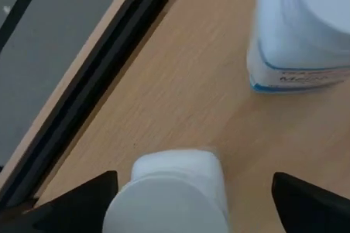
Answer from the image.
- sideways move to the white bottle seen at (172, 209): 1 centimetre left.
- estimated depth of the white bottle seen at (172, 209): 7 centimetres.
